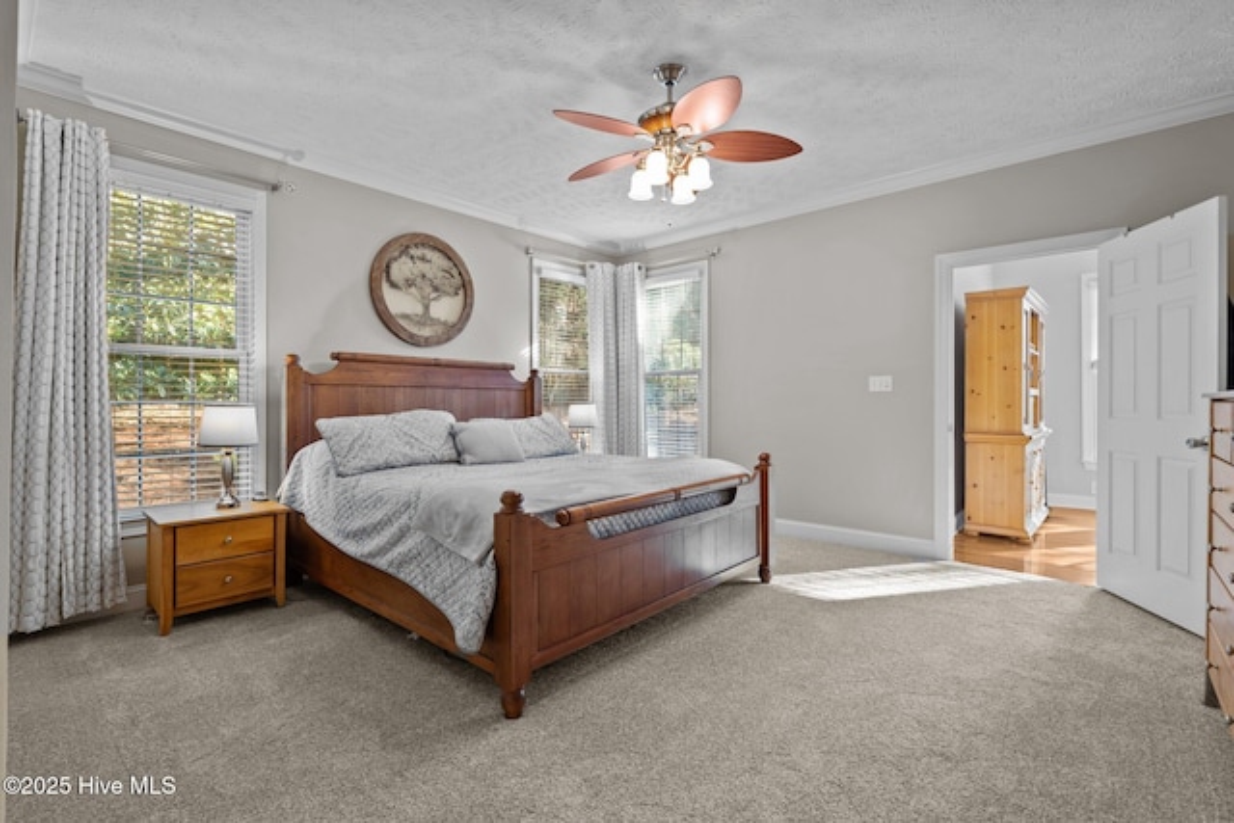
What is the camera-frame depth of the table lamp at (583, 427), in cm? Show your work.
Opposite edges: (582, 402), (582, 451)
True span across the view ≈ 40.4 cm
Span in pixels = 451 - 402 = 49 px
Focal length ≈ 600 px
Distance from the camera = focal length × true span / span in pixels = 600 × 40.4 / 49 = 494.7 cm
